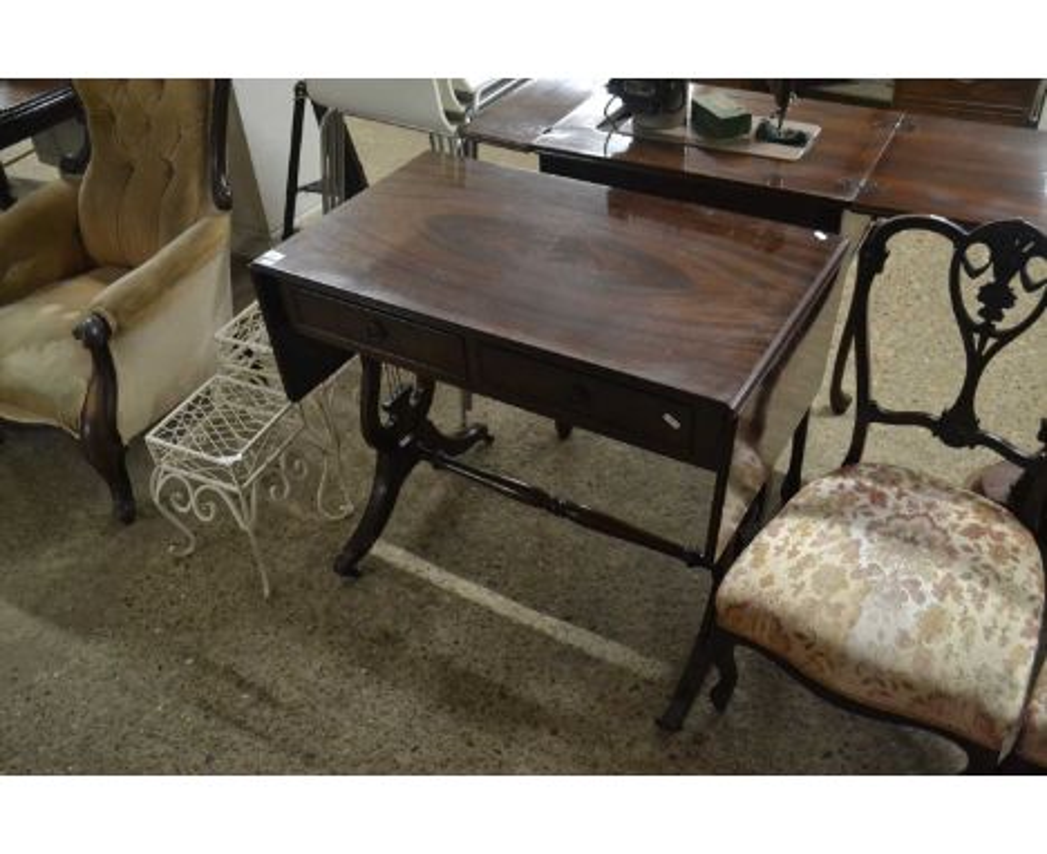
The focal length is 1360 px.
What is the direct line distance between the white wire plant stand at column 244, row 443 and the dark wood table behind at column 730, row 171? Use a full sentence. The distance of the white wire plant stand at column 244, row 443 from the dark wood table behind at column 730, row 171 is about 1.01 meters.
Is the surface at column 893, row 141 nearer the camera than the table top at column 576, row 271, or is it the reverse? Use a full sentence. Between the surface at column 893, row 141 and the table top at column 576, row 271, the one more in the foreground is the table top at column 576, row 271.
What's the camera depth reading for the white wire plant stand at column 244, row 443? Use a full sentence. The white wire plant stand at column 244, row 443 appears at a camera distance of 2.47 meters.
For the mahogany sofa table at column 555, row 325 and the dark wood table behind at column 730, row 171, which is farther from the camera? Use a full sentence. Comparing how far the mahogany sofa table at column 555, row 325 and the dark wood table behind at column 730, row 171 are from the camera, the farther is the dark wood table behind.
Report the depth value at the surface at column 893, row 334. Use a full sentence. The camera sees the surface at column 893, row 334 at a depth of 3.08 meters.
